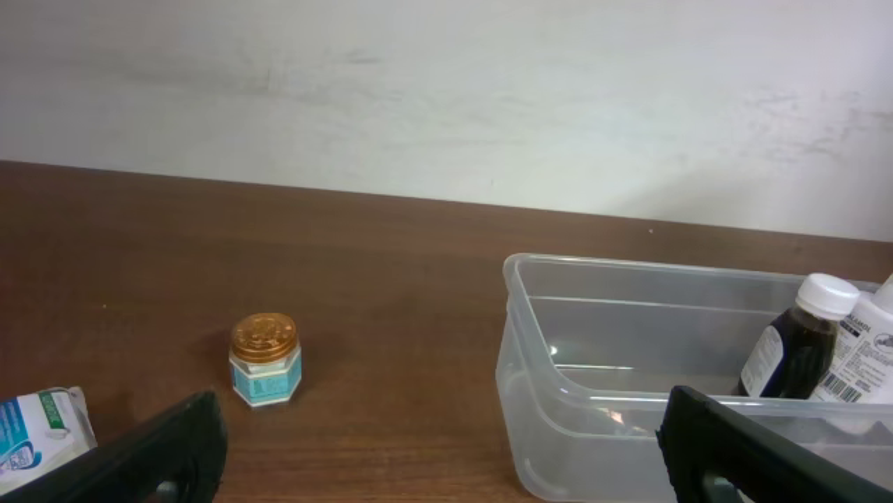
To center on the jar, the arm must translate left.
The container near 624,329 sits 29 cm from the gripper's fingertips.
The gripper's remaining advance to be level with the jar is 15 cm.
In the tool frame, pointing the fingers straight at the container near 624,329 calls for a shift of 14 cm to the right and 13 cm down.
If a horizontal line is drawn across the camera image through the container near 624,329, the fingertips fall below it.
